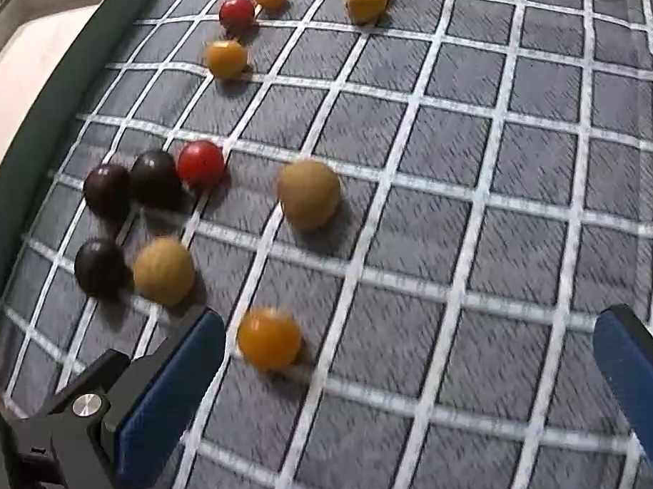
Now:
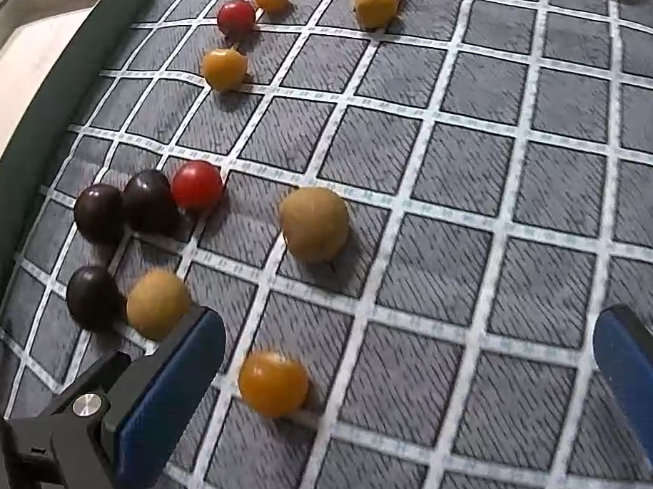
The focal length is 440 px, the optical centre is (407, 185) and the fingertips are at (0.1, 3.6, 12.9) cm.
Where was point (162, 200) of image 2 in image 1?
[167, 177]
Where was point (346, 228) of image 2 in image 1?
[337, 198]
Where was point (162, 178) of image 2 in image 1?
[167, 157]
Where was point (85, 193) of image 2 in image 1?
[94, 172]
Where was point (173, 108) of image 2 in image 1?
[178, 96]
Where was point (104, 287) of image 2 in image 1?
[110, 259]
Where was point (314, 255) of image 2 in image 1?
[308, 222]
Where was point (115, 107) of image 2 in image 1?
[121, 97]
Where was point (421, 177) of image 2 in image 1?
[406, 153]
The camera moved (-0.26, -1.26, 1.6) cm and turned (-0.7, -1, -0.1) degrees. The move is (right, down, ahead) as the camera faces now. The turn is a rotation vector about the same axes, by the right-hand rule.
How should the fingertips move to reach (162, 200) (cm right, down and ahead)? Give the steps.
Match in image 1: (167, 177)
Lens distortion: too large to triangulate
Depth ≈ 16.1 cm
Right of the camera ≈ -10.1 cm
Down from the camera ≈ 0.6 cm
From the fingertips = (right, down, depth) - fingertips = (-10.1, 0.6, 16.1) - (0.1, 3.6, 12.9) = (-10.2, -3.0, 3.2) cm
Between the fingers? no
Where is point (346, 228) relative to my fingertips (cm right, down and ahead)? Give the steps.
Match in image 1: (337, 198)
Lens distortion: small
Corrected for the turn = (337, 198) rotated by (0.7, 1, 0.1) degrees = (345, 192)
Parallax in y = 192 - 228 = -36 px
Pixels from centre = 192 - 185 = 7 px
Depth = (focal length * move down - pixels from centre * move ahead) / parallax = (440 * (-1.26) - 7 * 1.6) / (-36) = (-554.4 - 11.2) / (-36) = -565.6 / (-36) = 15.7 cm
Right of the camera = (x - centre x) * depth / focal length = (346 - 407) * 15.7 / 440 = -2.2 cm
Down from the camera = (y - centre y) * depth / focal length = (228 - 185) * 15.7 / 440 = 1.5 cm
From the fingertips = (right, down, depth) - fingertips = (-2.2, 1.5, 15.7) - (0.1, 3.6, 12.9) = (-2.3, -2.1, 2.8) cm
Between the fingers? no
